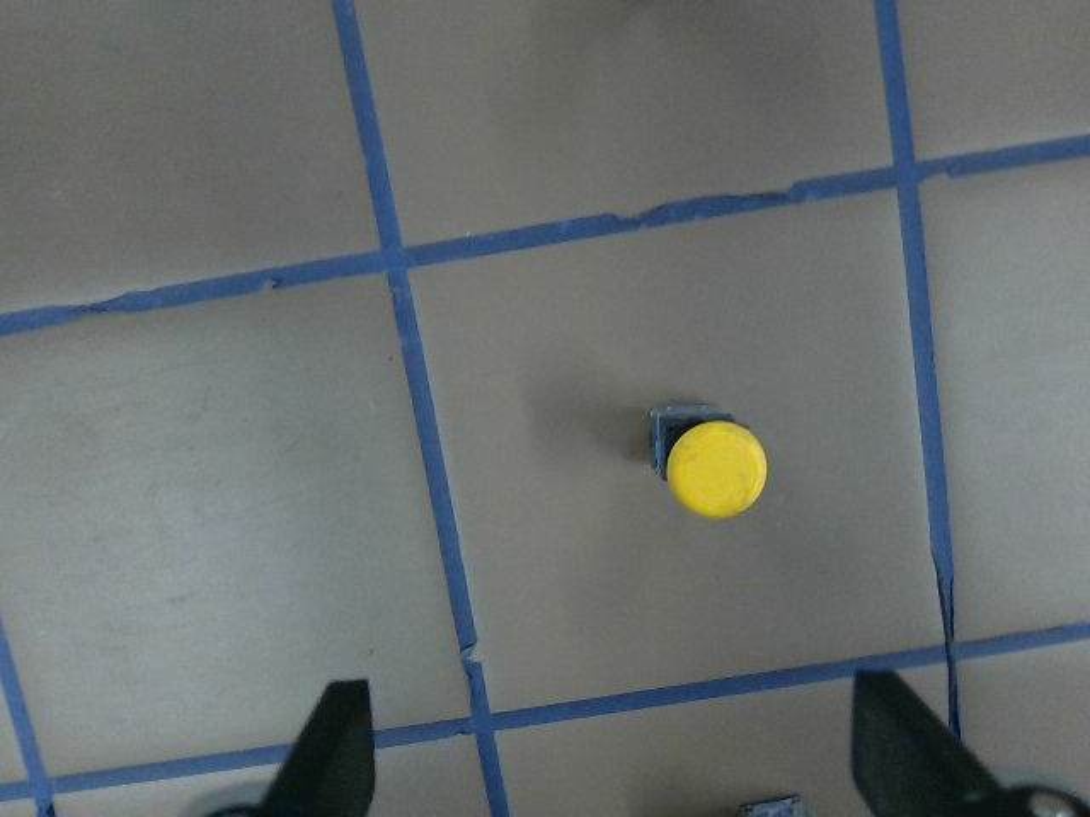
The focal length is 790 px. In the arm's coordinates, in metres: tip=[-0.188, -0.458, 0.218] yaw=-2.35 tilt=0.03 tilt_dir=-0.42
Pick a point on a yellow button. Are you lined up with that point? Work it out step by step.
Yellow button: at (717, 467)
Spot straight below the gripper: (578, 486)
Offset right in the image ≈ 0.052 m
Offset up in the image ≈ 0.021 m
Image right, in the arm's axes = (cos(yaw), sin(yaw)) = (cos(-2.35), sin(-2.35)) = (-0.703, -0.711)
Image up, in the arm's axes = (-sin(yaw), cos(yaw)) = (0.711, -0.703)
Move = offset right * image right + offset up * image up = 0.052 * (-0.703, -0.711) + 0.021 * (0.711, -0.703) = (-0.022, -0.052) m
New position = tip + move = (-0.188, -0.458) + (-0.022, -0.052) = (-0.210, -0.510) m
Distance to move = sqrt((-0.022)^2 + (-0.052)^2) = 0.056 m
Lined up (within 0.02 m)? 0.056 >= 0.02, so no
